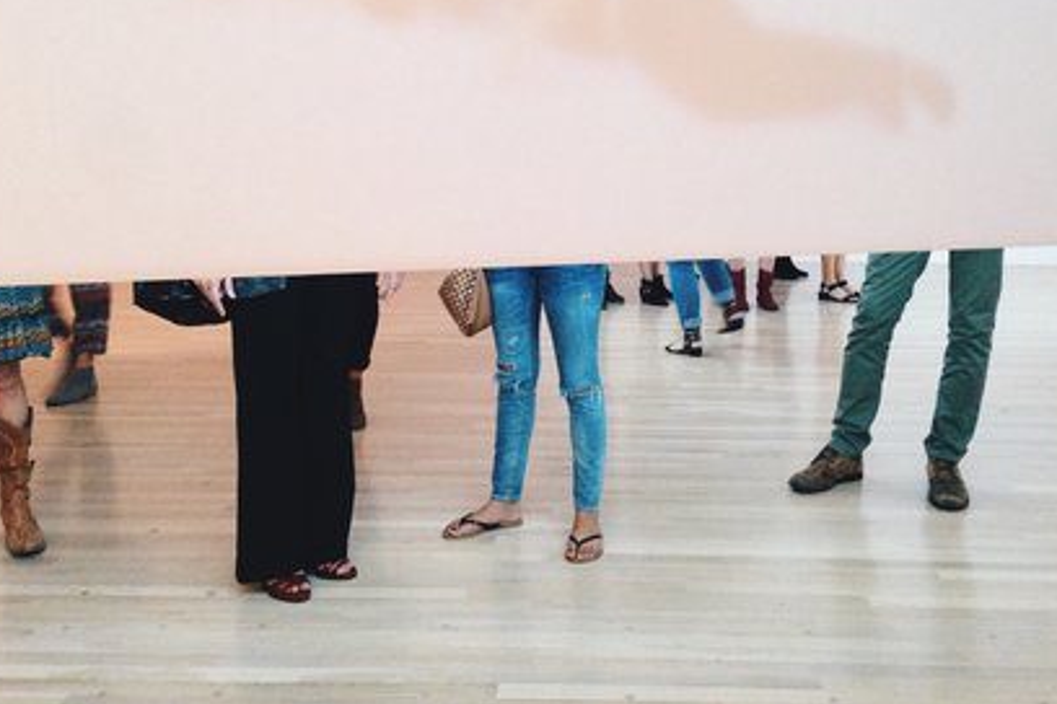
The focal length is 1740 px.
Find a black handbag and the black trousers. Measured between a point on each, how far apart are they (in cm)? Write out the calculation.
Black handbag: at (177, 304), depth ≈ 459.1 cm
Black trousers: at (294, 425), depth ≈ 483.6 cm
Difference in the image plane ≈ 43.6 cm
Depth difference = 483.6 − 459.1 = 24.5 cm
Total distance = √(difference in the image plane² + depth difference²) = √(43.6² + 24.5²) = 50.0 cm
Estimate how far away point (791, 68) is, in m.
2.368
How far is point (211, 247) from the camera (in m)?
2.385
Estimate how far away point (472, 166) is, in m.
2.379
